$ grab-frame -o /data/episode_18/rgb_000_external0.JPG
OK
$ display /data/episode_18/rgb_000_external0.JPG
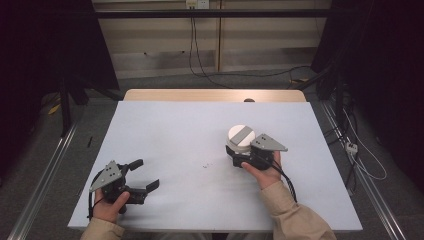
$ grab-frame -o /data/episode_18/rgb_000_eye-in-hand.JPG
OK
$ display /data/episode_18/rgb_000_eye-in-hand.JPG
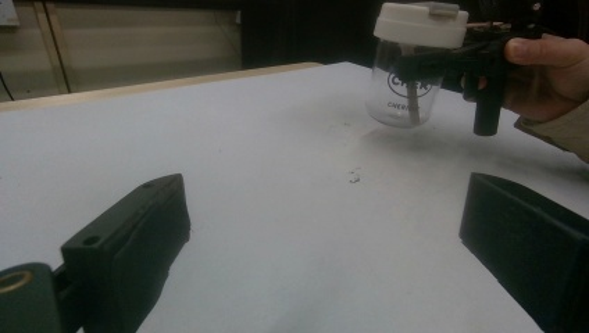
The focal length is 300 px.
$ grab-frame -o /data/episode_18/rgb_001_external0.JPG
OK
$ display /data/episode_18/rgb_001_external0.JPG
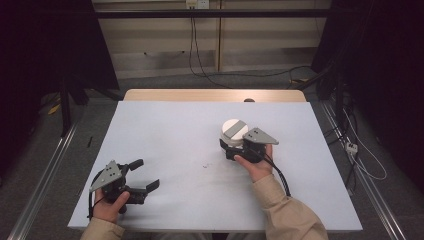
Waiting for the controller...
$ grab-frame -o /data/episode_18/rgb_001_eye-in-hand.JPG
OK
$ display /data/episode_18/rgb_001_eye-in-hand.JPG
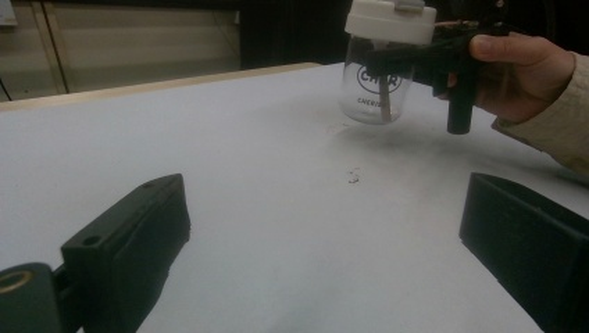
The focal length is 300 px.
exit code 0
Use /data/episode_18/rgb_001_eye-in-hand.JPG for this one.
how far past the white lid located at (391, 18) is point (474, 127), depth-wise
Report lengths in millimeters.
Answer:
168 millimeters.
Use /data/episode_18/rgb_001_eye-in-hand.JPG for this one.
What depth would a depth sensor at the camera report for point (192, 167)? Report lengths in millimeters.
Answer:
265 millimeters.
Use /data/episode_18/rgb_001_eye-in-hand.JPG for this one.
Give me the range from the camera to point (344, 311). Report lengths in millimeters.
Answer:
160 millimeters.
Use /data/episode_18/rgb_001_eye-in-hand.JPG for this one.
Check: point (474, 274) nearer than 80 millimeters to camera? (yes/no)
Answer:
No.
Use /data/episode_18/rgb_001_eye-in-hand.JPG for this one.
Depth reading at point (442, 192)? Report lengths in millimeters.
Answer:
272 millimeters.
